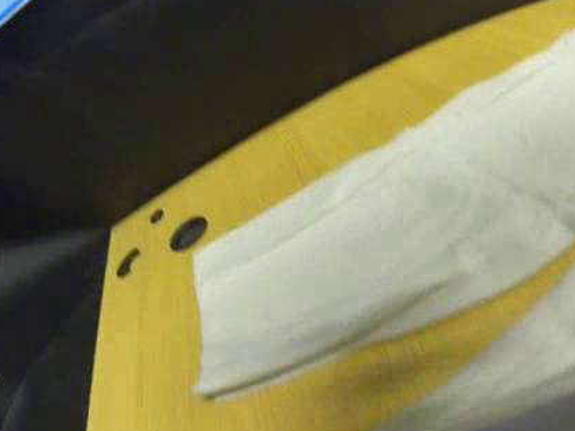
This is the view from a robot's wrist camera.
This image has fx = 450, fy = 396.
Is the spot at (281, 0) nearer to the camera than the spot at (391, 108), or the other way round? The spot at (281, 0).
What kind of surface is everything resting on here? It is a yellowish wooden tabletop with a dark area beyond its edge.
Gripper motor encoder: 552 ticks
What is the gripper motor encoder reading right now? 552 ticks
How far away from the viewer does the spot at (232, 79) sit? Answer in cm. 50.8 cm.
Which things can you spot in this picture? Pale cloth, three small dark objects, a wooden table
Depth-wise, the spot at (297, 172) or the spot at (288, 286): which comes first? The spot at (288, 286).
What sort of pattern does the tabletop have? Fine wood grain
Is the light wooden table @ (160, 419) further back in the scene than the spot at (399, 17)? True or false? False.
